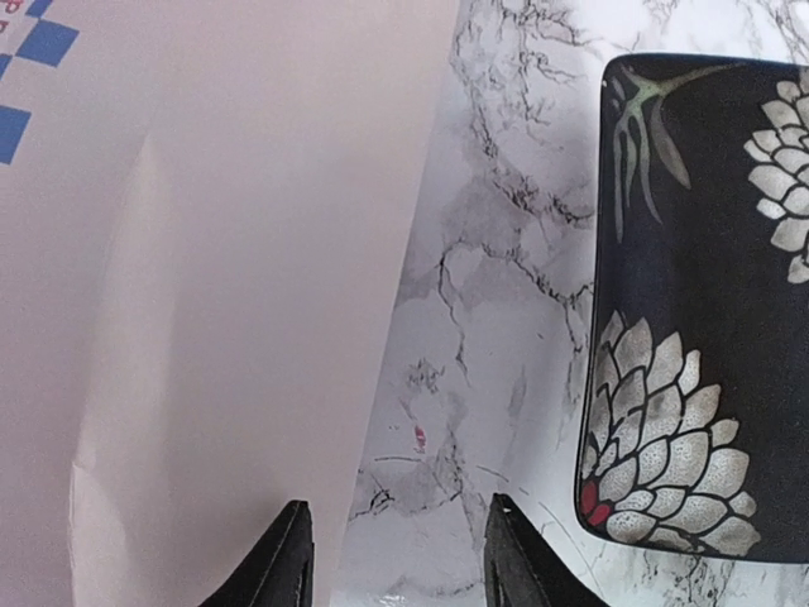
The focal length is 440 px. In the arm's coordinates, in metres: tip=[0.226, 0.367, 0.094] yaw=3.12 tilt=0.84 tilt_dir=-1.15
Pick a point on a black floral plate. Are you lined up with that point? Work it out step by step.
Black floral plate: at (695, 448)
Where the gripper would land if lowered straight down: (485, 478)
Error right in the picture ≈ 0.083 m
Error up in the picture ≈ 0.008 m
Picture right, in the arm's axes = (cos(yaw), sin(yaw)) = (cos(3.12), sin(3.12)) = (-1.000, 0.022)
Picture up, in the arm's axes = (-sin(yaw), cos(yaw)) = (-0.022, -1.000)
Move = error right × picture right + error up × picture up = 0.083 × (-1.000, 0.022) + 0.008 × (-0.022, -1.000) = (-0.083, -0.006) m
New position = tip + move = (0.226, 0.367) + (-0.083, -0.006) = (0.143, 0.361) m
Distance to move = √((-0.083)² + (-0.006)²) = 0.083 m
Lined up (within 0.02 m)? 0.083 ≥ 0.02, so no
